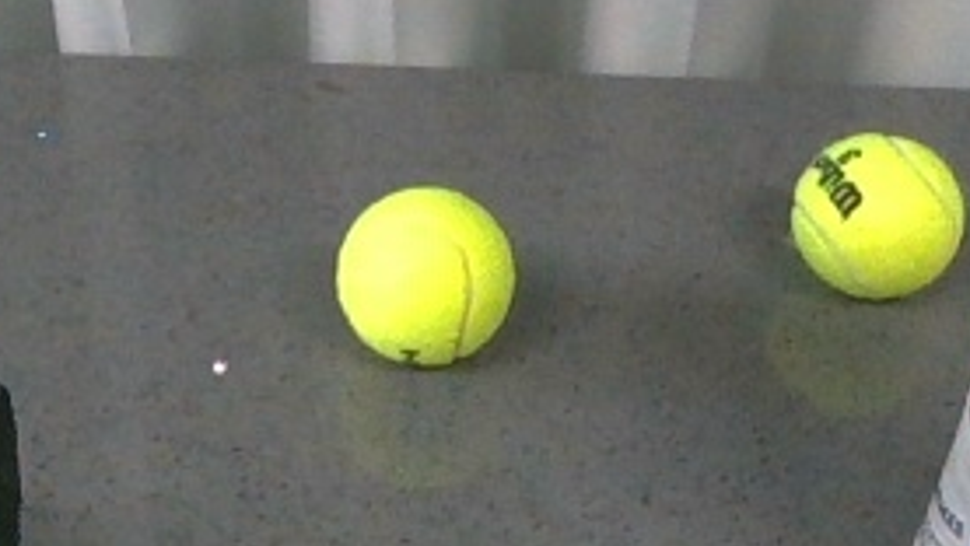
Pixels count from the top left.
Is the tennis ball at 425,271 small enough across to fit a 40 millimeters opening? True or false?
false
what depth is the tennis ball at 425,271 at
19.9 inches
